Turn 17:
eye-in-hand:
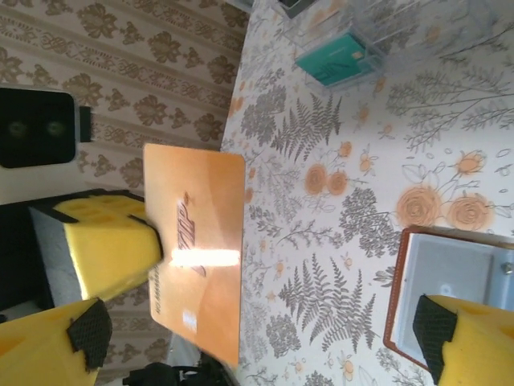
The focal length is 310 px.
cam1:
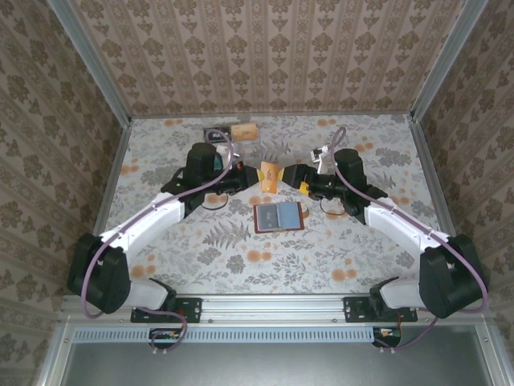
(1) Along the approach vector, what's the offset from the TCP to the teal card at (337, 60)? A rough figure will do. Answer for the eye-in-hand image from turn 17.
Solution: Around 0.30 metres forward.
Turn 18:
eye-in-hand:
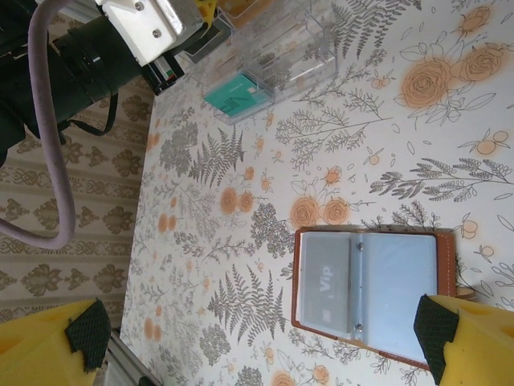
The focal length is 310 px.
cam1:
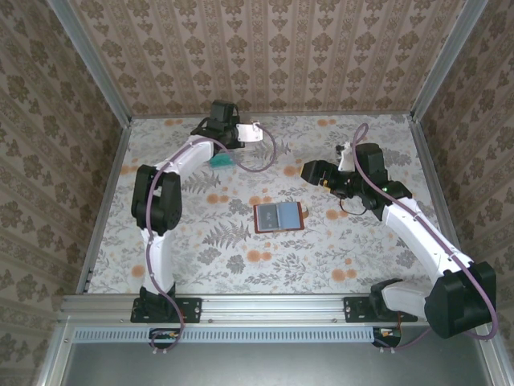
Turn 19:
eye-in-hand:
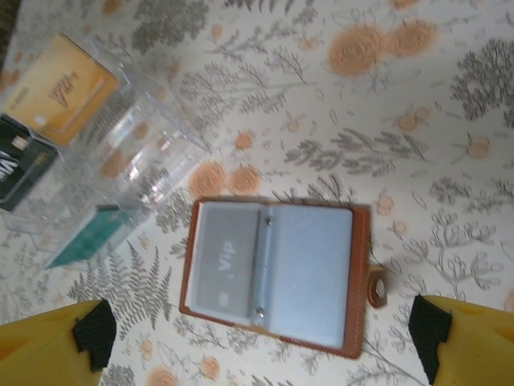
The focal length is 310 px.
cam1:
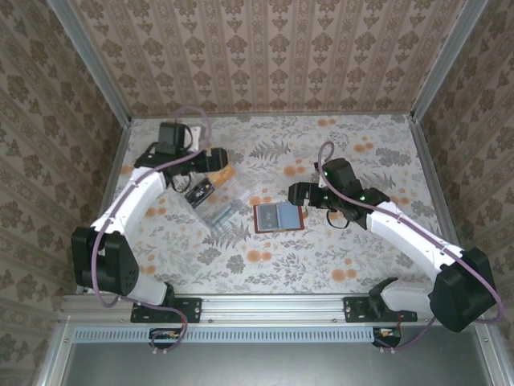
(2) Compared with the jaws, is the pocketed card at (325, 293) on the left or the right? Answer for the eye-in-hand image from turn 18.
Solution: Easy: right.
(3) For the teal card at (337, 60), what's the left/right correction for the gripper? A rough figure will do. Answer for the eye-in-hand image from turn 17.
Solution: For the teal card at (337, 60): 0.09 metres to the right.
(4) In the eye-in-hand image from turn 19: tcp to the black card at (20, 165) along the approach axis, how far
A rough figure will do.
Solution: That'd be 0.21 metres.
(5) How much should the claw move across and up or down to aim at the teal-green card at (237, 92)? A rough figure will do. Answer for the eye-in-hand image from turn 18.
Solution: Needs 0.03 metres to the left and 0.02 metres up to point at the teal-green card at (237, 92).
